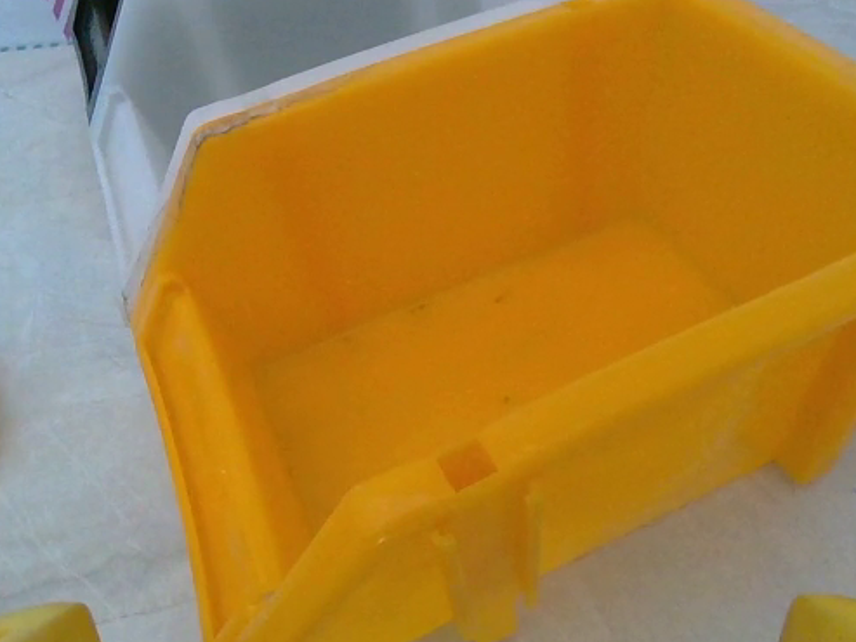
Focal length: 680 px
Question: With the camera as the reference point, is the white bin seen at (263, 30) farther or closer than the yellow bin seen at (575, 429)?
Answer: farther

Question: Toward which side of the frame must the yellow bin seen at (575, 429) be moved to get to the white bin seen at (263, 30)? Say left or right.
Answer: left

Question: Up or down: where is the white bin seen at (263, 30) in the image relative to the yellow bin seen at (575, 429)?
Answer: up

